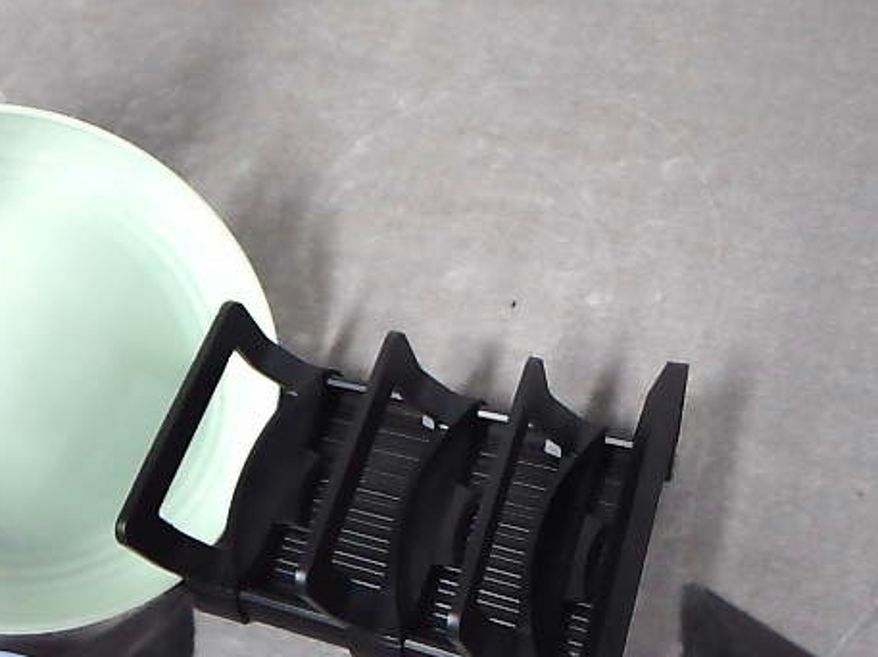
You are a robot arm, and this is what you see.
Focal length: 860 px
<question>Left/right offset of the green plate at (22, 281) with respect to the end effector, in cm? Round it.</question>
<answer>Left 17 centimetres.</answer>
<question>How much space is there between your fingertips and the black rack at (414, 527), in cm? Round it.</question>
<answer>22 centimetres.</answer>
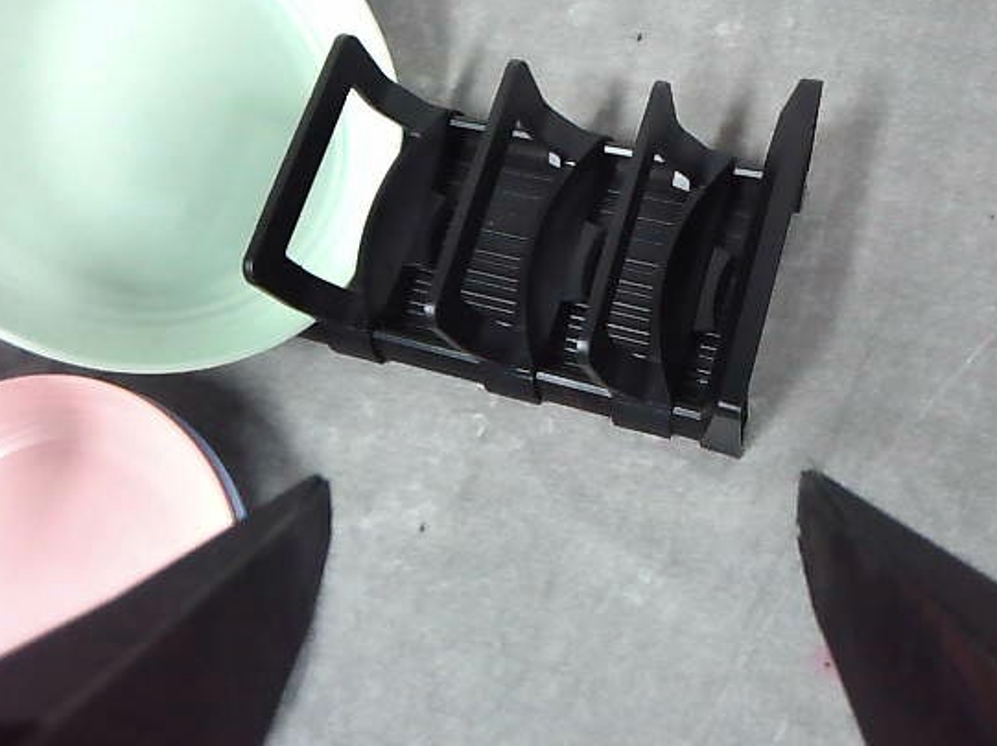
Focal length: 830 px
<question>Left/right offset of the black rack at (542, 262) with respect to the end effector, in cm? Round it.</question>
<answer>Left 1 centimetre.</answer>
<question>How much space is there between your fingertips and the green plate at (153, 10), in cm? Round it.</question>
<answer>30 centimetres.</answer>
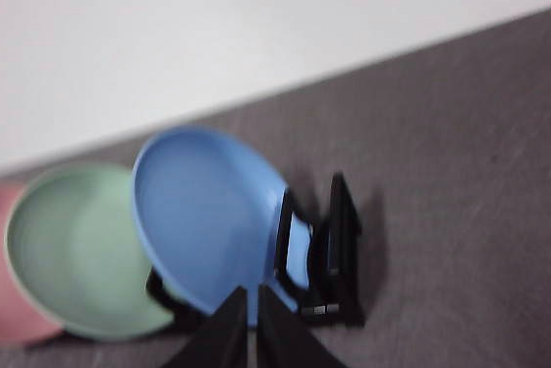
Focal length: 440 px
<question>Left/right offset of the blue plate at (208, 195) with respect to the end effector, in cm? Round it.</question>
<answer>Left 4 centimetres.</answer>
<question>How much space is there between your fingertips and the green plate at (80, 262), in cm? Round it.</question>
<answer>37 centimetres.</answer>
